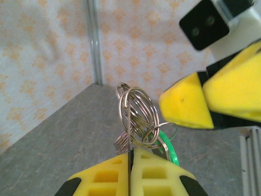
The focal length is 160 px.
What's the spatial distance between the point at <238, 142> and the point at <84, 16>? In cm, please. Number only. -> 77.2
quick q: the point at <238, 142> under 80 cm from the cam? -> yes
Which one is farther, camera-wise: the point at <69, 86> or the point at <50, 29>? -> point at <69, 86>
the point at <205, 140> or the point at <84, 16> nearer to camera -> point at <205, 140>
